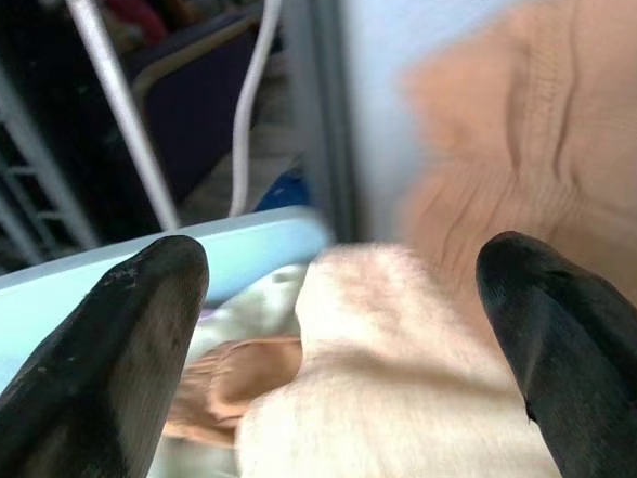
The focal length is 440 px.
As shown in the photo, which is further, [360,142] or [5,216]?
[5,216]

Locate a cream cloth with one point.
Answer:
[401, 387]

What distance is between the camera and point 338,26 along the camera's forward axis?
0.665 m

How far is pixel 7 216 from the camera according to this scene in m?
1.103

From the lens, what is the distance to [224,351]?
0.891ft

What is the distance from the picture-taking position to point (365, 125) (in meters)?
0.780

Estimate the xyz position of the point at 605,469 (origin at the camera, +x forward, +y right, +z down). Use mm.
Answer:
(65, 42, 34)

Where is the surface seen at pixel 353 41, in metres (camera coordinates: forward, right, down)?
(0.696, 0.055, -0.313)

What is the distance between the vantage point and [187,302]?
0.090 meters

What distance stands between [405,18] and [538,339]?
0.676 meters

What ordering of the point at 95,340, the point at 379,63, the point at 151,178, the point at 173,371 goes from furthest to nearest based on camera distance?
1. the point at 151,178
2. the point at 379,63
3. the point at 173,371
4. the point at 95,340

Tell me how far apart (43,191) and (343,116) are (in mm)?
799

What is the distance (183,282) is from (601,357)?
2.84 inches

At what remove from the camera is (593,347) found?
65 millimetres

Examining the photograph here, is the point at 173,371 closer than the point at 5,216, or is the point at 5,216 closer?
the point at 173,371

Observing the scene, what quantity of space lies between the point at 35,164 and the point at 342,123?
75.3 centimetres

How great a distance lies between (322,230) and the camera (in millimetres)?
397

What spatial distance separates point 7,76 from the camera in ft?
3.022
